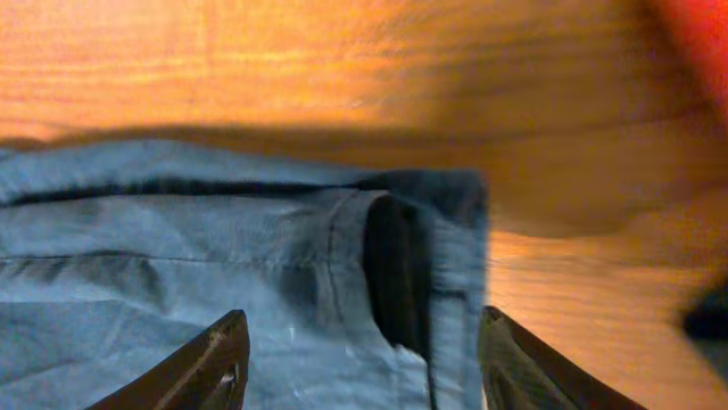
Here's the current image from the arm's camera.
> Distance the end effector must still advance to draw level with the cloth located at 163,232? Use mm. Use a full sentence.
Only counting the approach direction, the cloth located at 163,232 is forward of the fingertip plane by 78 millimetres.
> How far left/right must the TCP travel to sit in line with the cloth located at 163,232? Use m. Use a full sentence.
Taken left-right from the claw, the cloth located at 163,232 is located 0.093 metres to the left.
